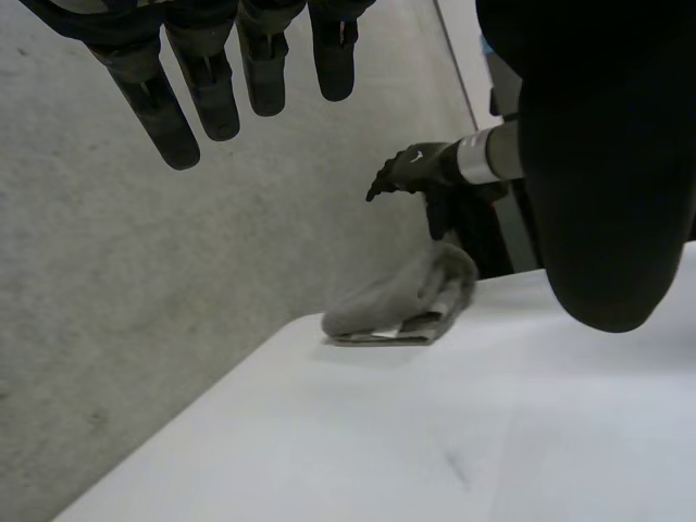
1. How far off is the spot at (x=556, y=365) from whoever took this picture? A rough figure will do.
Approx. 425 millimetres
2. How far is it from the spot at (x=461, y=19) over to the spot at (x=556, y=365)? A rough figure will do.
Approx. 2427 millimetres
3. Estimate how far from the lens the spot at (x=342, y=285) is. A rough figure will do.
Approx. 1154 millimetres
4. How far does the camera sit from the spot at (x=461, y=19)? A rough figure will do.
Approx. 2326 millimetres
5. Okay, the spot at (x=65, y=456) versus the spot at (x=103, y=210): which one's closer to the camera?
The spot at (x=65, y=456)
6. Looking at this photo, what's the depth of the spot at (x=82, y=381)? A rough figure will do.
Approx. 596 millimetres
